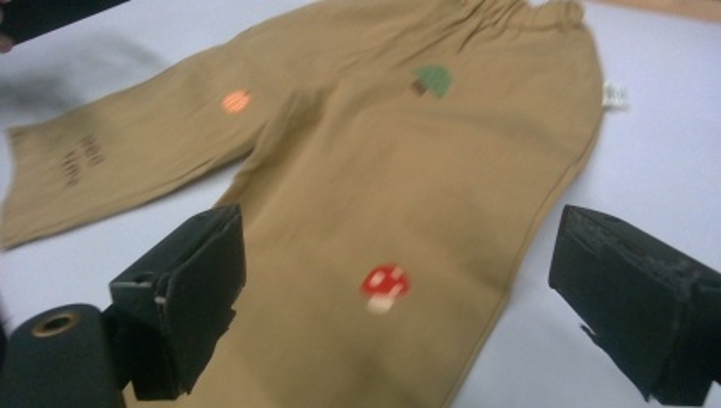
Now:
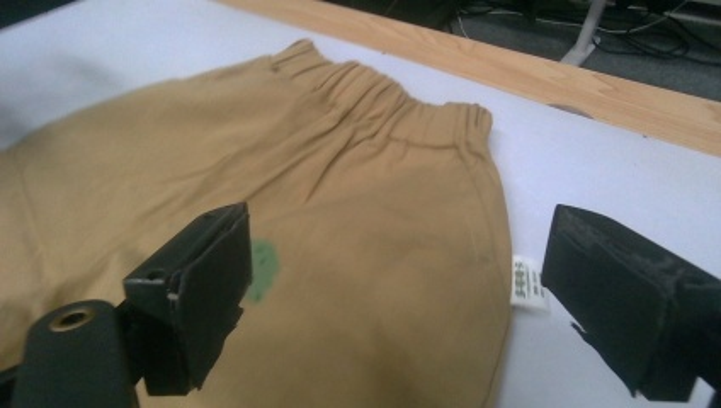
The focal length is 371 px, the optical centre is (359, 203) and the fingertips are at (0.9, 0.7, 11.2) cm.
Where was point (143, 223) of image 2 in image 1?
[342, 72]
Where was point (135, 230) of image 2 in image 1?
[338, 74]
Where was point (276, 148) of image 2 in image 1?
[427, 30]
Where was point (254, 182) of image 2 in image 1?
[414, 48]
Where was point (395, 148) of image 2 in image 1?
[510, 32]
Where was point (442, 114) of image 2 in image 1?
[547, 8]
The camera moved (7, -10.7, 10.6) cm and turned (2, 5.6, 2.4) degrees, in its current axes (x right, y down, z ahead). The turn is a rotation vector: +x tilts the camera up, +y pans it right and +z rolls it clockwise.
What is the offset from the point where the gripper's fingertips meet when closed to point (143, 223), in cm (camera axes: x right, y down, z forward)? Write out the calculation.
Match in image 1: (342, 72)
Lens distortion: small
With the camera's turn undone = (342, 72) rotated by (-2, -5.6, -2.4) degrees = (301, 87)
Parallax in x = 301 - 143 = 158 px
Pixels from centre = 301 - 359 = -58 px
Depth = (focal length * move right - pixels from centre * move ahead) / parallax = (371 * 7 - (-58) * 10.6) / 158 = (2597 - (-614.8)) / 158 = 3211.8 / 158 = 20.3 cm
Right of the camera = (x - centre x) * depth / focal length = (143 - 359) * 20.3 / 371 = -11.8 cm
Down from the camera = (y - centre y) * depth / focal length = (223 - 203) * 20.3 / 371 = 1.1 cm
From the fingertips = (right, down, depth) - fingertips = (-11.8, 1.1, 20.3) - (0.9, 0.7, 11.2) = (-12.7, 0.4, 9.1) cm
Between the fingers? no
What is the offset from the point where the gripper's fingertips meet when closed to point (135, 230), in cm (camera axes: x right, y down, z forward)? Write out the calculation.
Match in image 1: (338, 74)
Lens distortion: small
With the camera's turn undone = (338, 74) rotated by (-2, -5.6, -2.4) degrees = (297, 89)
Parallax in x = 297 - 135 = 162 px
Pixels from centre = 297 - 359 = -62 px
Depth = (focal length * move right - pixels from centre * move ahead) / parallax = (371 * 7 - (-62) * 10.6) / 162 = (2597 - (-657.2)) / 162 = 3254.2 / 162 = 20.1 cm
Right of the camera: about -12.3 cm
Down from the camera: about 1.5 cm
From the fingertips = (right, down, depth) - fingertips = (-12.3, 1.5, 20.1) - (0.9, 0.7, 11.2) = (-13.2, 0.8, 8.9) cm
Between the fingers? no
